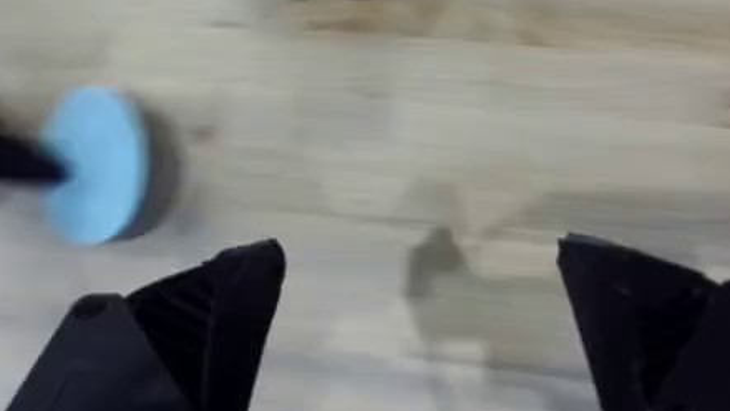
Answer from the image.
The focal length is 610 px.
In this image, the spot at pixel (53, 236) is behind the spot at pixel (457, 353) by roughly 7.0 cm.
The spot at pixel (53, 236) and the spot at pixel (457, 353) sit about 31.8 cm from each other.
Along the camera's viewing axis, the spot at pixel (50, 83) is 49.0 cm out.
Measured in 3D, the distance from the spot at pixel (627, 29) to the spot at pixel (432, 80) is 13.8 cm.
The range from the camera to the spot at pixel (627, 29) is 40.0 cm.
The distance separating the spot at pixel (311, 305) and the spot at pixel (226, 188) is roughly 10.7 cm.
